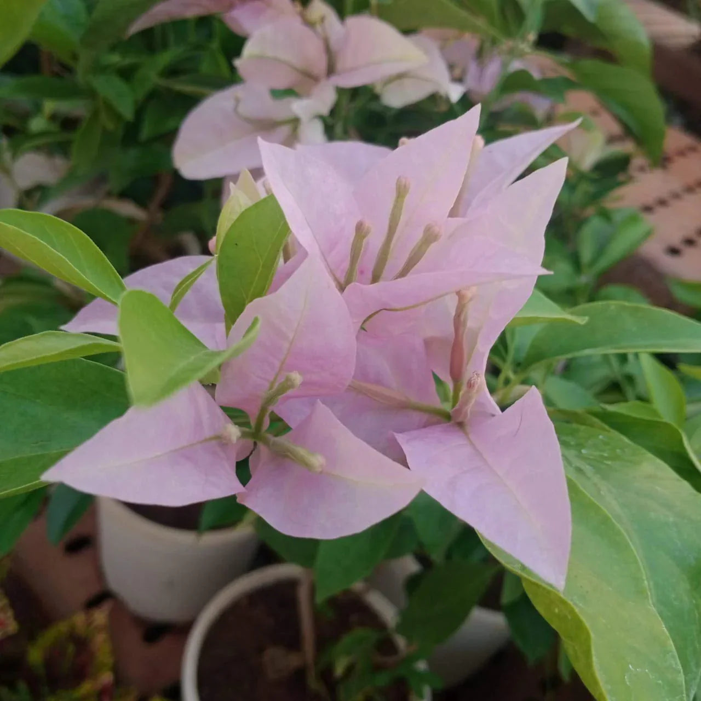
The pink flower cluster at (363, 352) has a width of 9.8 cm.
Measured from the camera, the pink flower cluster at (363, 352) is 18.5 cm away.
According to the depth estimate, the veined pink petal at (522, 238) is 18.1 cm from the camera.
